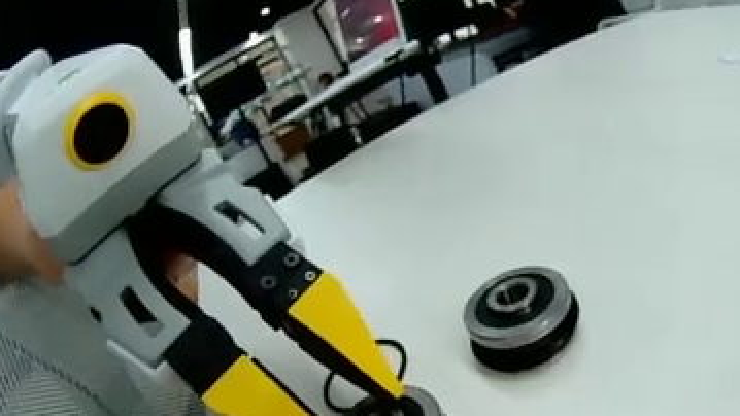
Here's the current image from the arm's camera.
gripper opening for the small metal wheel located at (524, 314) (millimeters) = 41
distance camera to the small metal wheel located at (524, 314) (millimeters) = 151
